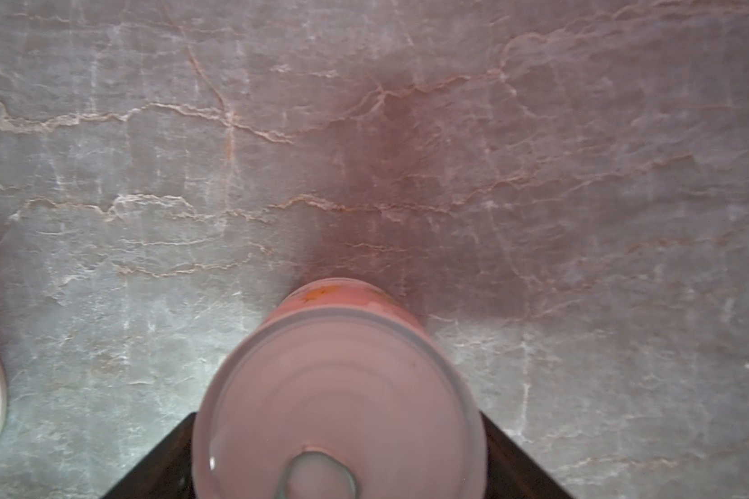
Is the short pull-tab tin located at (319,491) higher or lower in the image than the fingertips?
Lower.
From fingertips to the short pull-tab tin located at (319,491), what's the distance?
Roughly 21 mm.
